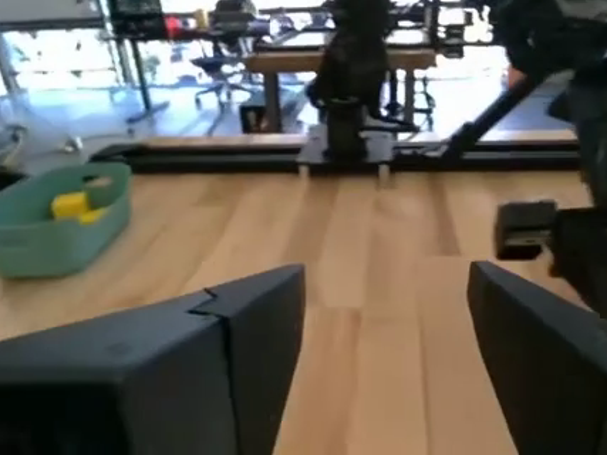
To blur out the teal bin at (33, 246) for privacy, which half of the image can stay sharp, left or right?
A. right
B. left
A
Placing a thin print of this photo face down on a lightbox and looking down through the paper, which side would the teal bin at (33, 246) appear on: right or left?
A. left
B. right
B
